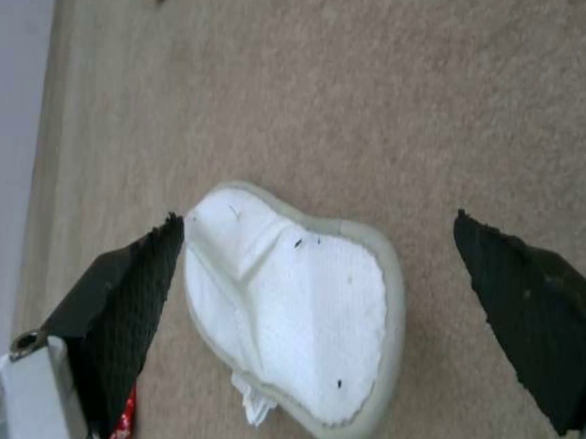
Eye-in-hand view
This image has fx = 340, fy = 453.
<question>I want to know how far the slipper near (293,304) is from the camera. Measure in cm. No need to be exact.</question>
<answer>about 19 cm</answer>
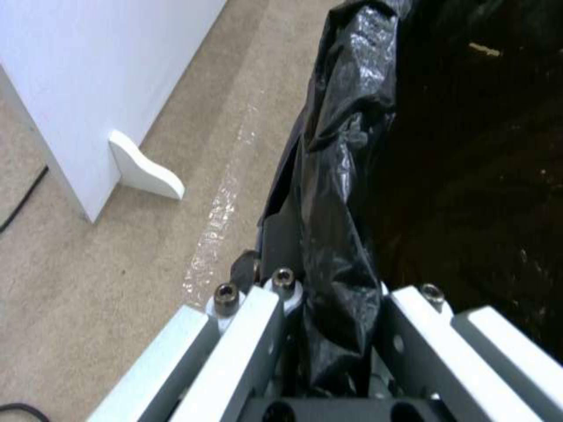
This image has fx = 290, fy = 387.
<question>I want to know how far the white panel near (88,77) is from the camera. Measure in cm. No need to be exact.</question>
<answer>about 49 cm</answer>
